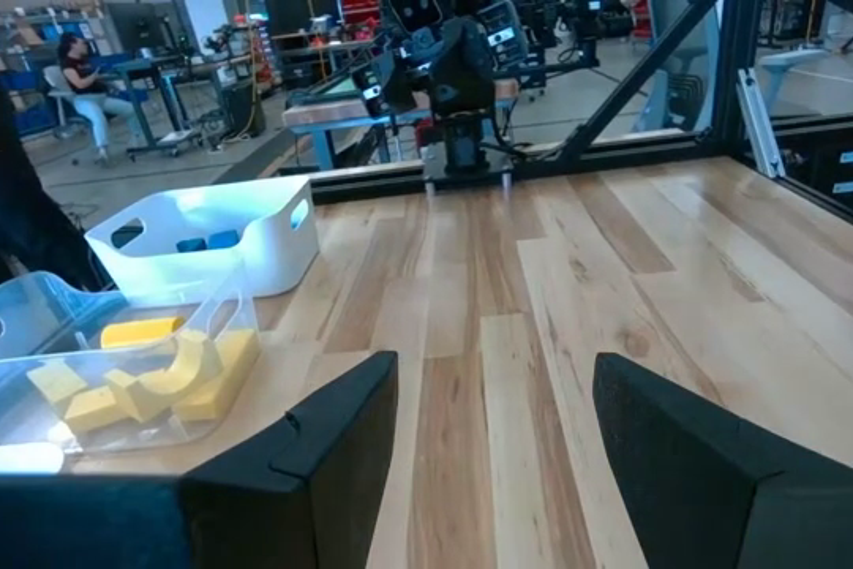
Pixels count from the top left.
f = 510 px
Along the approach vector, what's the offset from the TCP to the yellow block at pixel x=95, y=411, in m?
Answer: 0.184 m in the pointing direction.
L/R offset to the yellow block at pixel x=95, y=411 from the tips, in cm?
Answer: About 24.6 cm to the left.
